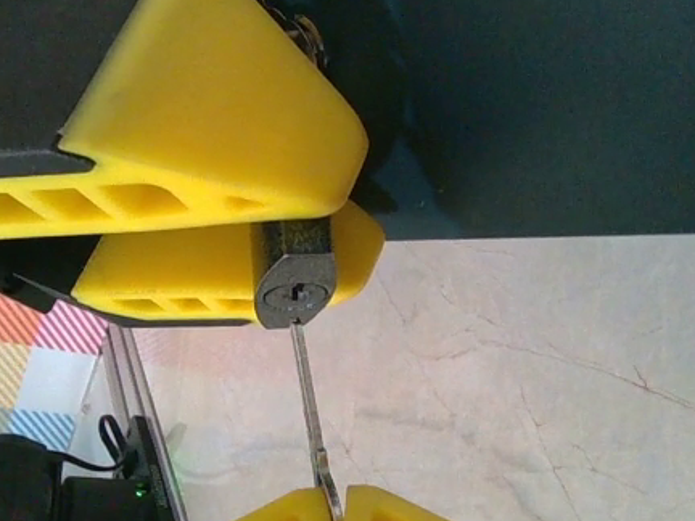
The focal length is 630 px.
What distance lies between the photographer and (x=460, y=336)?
0.812 feet

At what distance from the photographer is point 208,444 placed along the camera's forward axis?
425 mm

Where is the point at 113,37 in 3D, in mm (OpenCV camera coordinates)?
(-30, -29, 82)

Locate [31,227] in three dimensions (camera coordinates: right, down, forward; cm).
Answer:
(-5.0, -0.5, 9.9)

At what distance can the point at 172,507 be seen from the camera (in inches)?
17.78

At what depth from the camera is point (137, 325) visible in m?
0.147

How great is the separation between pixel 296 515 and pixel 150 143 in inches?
2.03

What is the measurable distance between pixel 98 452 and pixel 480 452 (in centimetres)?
53.4

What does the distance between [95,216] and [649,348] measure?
0.156 metres

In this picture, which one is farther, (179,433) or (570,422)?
(179,433)

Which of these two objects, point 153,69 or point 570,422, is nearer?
point 153,69

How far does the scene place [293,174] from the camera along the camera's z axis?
9.1cm

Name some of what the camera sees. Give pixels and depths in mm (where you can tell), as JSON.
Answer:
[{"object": "tin", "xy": [592, 60]}, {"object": "key", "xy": [306, 397]}, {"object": "padlock", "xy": [293, 272], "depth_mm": 103}]

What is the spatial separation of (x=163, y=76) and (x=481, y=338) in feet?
0.593

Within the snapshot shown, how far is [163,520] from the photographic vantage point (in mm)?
441

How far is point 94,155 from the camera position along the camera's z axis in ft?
0.260

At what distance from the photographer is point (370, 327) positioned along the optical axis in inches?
11.76

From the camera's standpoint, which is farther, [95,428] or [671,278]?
[95,428]
